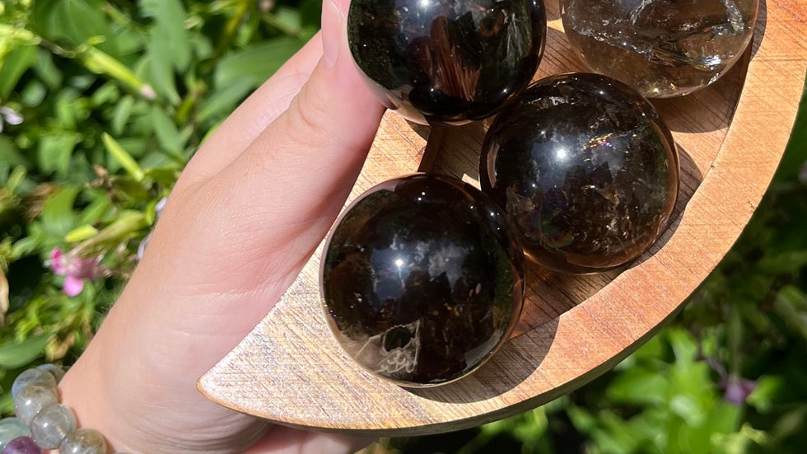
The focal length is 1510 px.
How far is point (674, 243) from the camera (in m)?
0.29
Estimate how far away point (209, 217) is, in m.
0.33
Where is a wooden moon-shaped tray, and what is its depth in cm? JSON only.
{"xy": [707, 127], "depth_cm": 31.3}
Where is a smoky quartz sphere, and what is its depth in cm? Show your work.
Pixel: (422, 280)
Endpoints: (409, 384), (433, 174)
Apparent span = √((433 − 409)² + (384 − 174)²) = 211 px
Real span ≈ 3.9 cm
Depth = focal length × real span / apparent span = 1510 × 3.9 / 211 = 27.9 cm
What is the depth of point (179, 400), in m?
0.34
